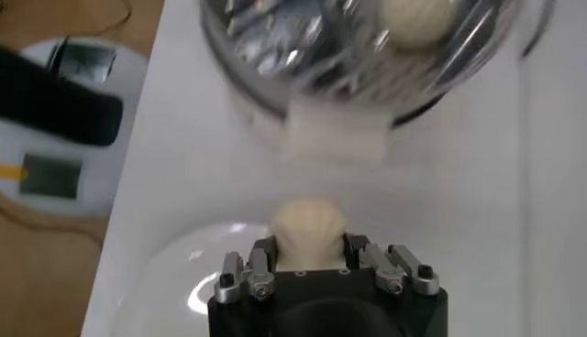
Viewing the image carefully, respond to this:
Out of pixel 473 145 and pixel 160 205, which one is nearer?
pixel 160 205

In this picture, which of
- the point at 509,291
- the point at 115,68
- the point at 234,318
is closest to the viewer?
the point at 234,318

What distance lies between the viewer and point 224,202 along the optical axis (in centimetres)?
42.6

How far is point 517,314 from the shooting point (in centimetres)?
43.9

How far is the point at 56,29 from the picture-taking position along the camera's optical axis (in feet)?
3.915

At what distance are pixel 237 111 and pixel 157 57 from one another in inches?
5.77

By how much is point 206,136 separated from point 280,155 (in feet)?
0.362

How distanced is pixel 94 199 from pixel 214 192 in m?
0.650

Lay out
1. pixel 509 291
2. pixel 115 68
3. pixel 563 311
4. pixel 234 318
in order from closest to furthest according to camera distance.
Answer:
pixel 234 318 < pixel 563 311 < pixel 509 291 < pixel 115 68

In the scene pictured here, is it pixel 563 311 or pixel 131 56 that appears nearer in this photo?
pixel 563 311

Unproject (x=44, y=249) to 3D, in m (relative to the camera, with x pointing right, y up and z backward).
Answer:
(-0.867, -0.259, -1.030)

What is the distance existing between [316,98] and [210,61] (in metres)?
0.292

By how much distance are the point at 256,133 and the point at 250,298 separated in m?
0.331

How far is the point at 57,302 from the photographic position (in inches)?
39.53

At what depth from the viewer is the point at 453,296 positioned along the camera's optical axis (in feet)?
1.428

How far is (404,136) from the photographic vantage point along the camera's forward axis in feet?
1.555

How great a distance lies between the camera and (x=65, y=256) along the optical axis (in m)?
1.032

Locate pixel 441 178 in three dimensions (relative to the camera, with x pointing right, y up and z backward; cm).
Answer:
(22.6, -0.6, -46.7)

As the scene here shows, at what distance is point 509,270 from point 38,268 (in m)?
1.335

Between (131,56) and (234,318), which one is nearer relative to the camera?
(234,318)

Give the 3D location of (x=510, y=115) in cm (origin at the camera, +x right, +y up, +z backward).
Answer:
(35.6, 9.7, -49.7)

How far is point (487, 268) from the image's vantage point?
44.7 cm

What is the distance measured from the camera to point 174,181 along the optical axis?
423 millimetres
